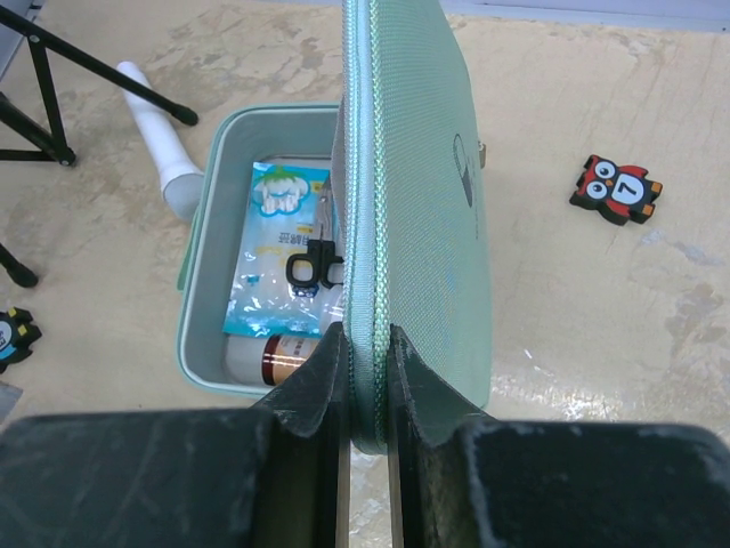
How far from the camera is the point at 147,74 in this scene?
1.776 feet

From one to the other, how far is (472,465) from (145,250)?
501mm

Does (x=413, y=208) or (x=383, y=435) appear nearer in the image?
(x=383, y=435)

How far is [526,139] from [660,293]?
0.195m

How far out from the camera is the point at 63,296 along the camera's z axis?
46.2 centimetres

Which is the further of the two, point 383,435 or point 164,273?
point 164,273

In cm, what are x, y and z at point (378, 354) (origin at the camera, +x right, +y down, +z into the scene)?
(0.1, 1.9, 11.9)

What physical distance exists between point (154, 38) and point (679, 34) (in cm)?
61.1

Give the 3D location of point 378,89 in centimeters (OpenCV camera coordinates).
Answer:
(0.1, -5.8, 13.5)

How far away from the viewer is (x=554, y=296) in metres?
0.405

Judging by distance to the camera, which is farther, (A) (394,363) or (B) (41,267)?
(B) (41,267)

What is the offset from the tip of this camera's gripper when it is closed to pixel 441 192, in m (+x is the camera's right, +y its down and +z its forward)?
(0.031, -0.057, 0.049)

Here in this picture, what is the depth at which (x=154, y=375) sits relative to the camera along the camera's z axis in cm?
42.6

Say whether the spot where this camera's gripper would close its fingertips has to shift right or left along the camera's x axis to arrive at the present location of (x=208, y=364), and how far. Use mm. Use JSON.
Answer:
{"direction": "left", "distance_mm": 134}

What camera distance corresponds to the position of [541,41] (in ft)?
1.613

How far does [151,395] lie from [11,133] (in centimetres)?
38.8

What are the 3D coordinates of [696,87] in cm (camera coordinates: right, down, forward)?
(33.0, -19.8, 45.4)

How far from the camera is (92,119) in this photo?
0.530m

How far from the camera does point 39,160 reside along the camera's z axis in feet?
1.567

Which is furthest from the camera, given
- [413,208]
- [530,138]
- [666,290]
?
[530,138]

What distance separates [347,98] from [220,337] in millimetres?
306

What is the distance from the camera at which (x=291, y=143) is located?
44.1 cm

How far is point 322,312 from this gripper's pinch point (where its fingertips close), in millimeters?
261

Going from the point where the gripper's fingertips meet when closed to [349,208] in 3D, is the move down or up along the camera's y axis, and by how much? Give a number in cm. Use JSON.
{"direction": "up", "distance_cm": 3.9}

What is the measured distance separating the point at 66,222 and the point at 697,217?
0.645 m

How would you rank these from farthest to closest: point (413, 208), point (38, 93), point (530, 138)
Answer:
point (38, 93)
point (530, 138)
point (413, 208)

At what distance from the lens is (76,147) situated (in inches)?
20.44
